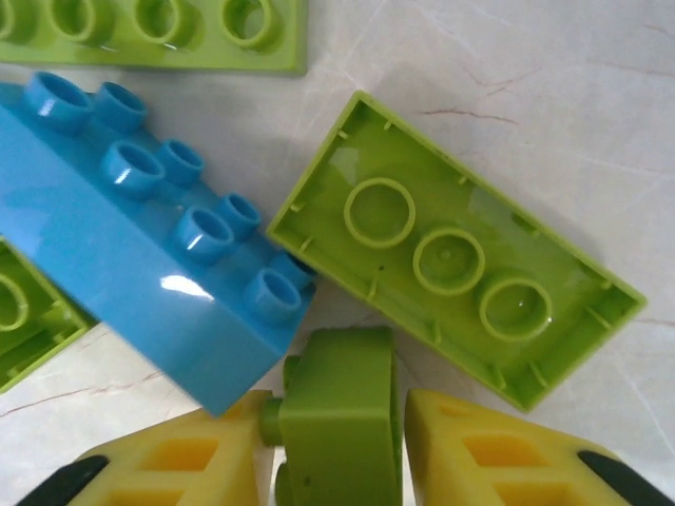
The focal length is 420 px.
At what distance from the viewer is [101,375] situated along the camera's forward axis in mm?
113

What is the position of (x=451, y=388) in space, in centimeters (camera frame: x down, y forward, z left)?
(3.2, 9.9, -2.9)

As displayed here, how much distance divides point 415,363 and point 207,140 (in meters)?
0.070

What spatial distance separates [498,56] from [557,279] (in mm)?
44

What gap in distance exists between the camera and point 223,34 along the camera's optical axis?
0.074 meters

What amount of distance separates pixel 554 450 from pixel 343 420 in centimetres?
3.3

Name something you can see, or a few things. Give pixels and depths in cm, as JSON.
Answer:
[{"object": "upturned lime lego", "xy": [454, 253], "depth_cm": 8.1}, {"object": "blue lego", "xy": [137, 264], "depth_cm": 6.6}]

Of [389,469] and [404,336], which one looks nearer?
[389,469]

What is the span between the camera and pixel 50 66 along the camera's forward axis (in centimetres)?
9.0

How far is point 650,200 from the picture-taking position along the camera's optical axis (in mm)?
81

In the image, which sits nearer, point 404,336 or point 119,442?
point 119,442

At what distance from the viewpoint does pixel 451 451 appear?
63mm

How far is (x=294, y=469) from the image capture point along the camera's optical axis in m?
0.073

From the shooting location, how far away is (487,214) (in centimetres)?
7.6

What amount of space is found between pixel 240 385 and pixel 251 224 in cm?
3.0

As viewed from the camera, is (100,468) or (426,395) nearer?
(100,468)

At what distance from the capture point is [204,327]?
0.067 meters

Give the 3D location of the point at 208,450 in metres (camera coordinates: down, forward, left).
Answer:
(0.033, 0.070, 0.021)
